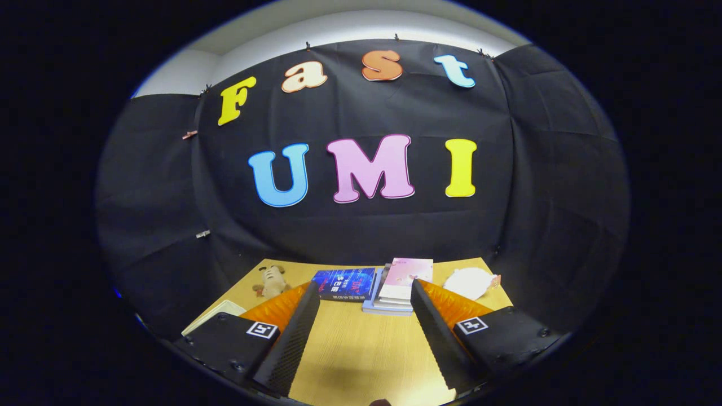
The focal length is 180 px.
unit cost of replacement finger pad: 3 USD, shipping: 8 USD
**Which is closer: the spot at [298, 155], the spot at [419, 287]?**
The spot at [419, 287]

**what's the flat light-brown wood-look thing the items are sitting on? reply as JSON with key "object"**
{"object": "table"}

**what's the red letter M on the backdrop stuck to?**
The M is pink, not red, and it's on a black cloth backdrop.

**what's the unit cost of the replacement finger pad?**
3 USD

**what depth is the spot at [306, 91] at**
68.9 cm

**distance camera the blue book @ [344, 283]**
62.3 cm

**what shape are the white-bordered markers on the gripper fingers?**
The markers are square.

